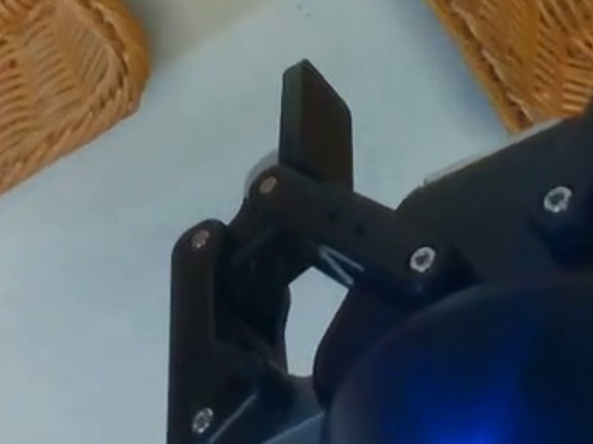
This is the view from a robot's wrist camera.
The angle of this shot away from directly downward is 44°.
